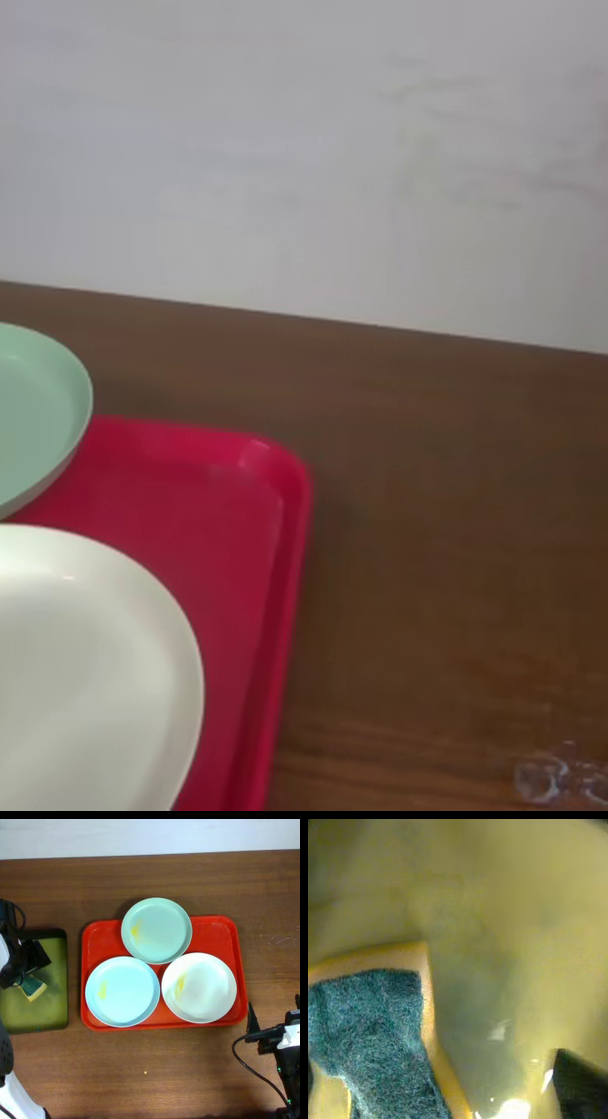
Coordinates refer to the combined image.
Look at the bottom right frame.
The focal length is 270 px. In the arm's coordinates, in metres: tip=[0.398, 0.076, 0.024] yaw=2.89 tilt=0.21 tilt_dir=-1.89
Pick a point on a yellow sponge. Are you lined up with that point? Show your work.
Yellow sponge: at (371, 1027)
Spot straight below the gripper: (432, 1057)
Gap right in the picture ≈ -0.021 m
Gap up in the picture ≈ 0.014 m
Picture right, in the arm's axes = (cos(yaw), sin(yaw)) = (cos(2.89), sin(2.89)) = (-0.969, 0.249)
Picture up, in the arm's axes = (-sin(yaw), cos(yaw)) = (-0.249, -0.969)
Move = gap right · picture right + gap up · picture up = -0.021 · (-0.969, 0.249) + 0.014 · (-0.249, -0.969) = (0.017, -0.019) m
Target = tip + move = (0.398, 0.076) + (0.017, -0.019) = (0.415, 0.057) m
Length of the move = √(0.017² + (-0.019)²) = 0.025 m
Lined up (within 0.02 m)? 0.025 ≥ 0.02, so no
